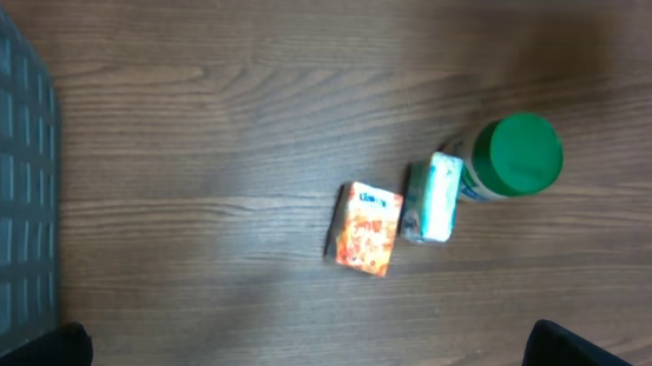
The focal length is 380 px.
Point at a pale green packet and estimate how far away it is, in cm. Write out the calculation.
Location: (429, 204)
Endpoints: (424, 242), (438, 153)
Span in the image = sqrt((438 - 424)**2 + (242 - 153)**2) = 90 px
Actual span ~ 7.6 cm
Depth = focal length * actual span / span in the image = 380 * 7.6 / 90 = 32.1 cm
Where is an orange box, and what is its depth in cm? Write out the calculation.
Location: (367, 218)
Endpoints: (353, 267), (377, 188)
Span in the image = sqrt((377 - 353)**2 + (267 - 188)**2) = 83 px
Actual span ~ 7.3 cm
Depth = focal length * actual span / span in the image = 380 * 7.3 / 83 = 33.4 cm
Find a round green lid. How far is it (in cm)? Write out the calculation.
Location: (519, 155)
Endpoints: (477, 171), (559, 141)
Span in the image = sqrt((559 - 477)**2 + (171 - 141)**2) = 87 px
Actual span ~ 7.0 cm
Depth = focal length * actual span / span in the image = 380 * 7.0 / 87 = 30.6 cm
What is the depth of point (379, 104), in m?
0.376
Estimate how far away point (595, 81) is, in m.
0.415
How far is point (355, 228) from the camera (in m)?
0.333
